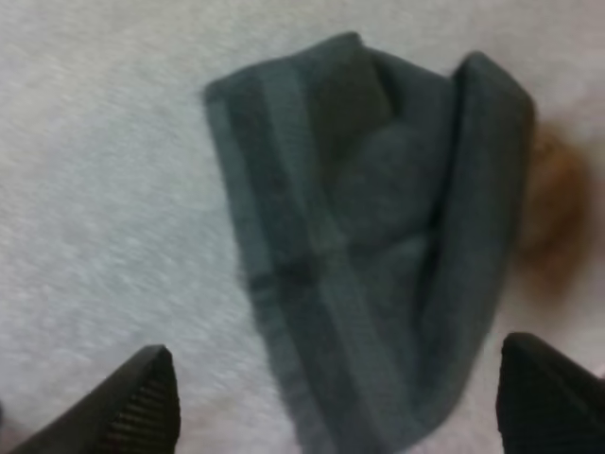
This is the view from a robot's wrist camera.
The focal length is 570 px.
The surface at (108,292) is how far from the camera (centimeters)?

35.6

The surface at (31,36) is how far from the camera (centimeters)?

40.7

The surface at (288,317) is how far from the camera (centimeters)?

37.2

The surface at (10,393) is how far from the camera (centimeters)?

32.6

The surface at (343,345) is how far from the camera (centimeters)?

37.3

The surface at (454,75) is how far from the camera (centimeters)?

46.3

